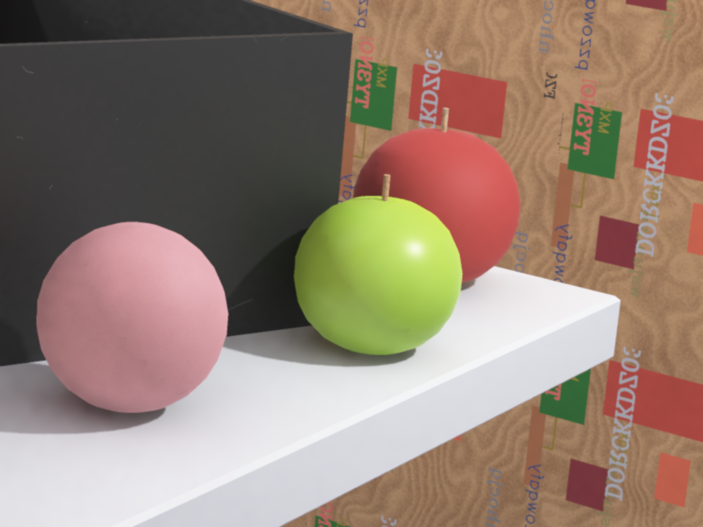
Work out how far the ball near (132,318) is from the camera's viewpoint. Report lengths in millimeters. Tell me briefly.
Estimated at 723mm.

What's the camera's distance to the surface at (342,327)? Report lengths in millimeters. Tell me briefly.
824mm from the camera.

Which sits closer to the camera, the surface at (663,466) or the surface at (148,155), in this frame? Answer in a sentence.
The surface at (148,155) is closer.

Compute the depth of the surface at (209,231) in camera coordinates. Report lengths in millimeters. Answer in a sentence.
The surface at (209,231) sits about 834mm away.

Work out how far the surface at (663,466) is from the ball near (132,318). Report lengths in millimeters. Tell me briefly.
Best guess: 696mm.

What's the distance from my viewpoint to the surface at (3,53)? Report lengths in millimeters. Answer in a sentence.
I'd say 761mm.

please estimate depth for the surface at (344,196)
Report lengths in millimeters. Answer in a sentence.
The depth is 1446mm.

